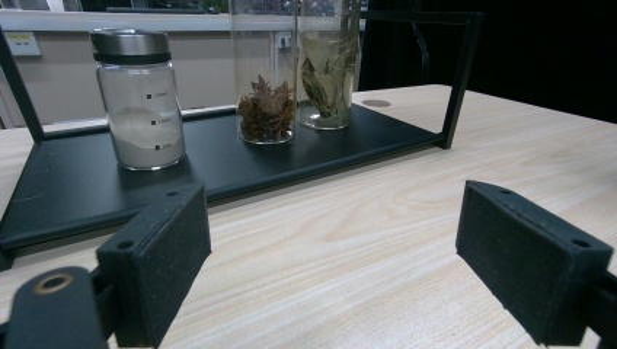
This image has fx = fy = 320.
- Is the distance from the camera to the spot at <339, 90> smaller than the distance from the camera to the spot at <112, 70>?
- nope
- depth of the spot at <491, 109>
Tell me briefly.
- About 51.9 cm.
- Relative to the camera, is the spot at <319, 61> nearer than the spot at <44, 53>?
- yep
- Given 200 cm, is the spot at <153, 21> nearer the camera than that?
- yep
- Length of the straight line joining the spot at <339, 90> and the spot at <44, 53>? Tell me briefly.
- Roughly 143.1 cm in a straight line.
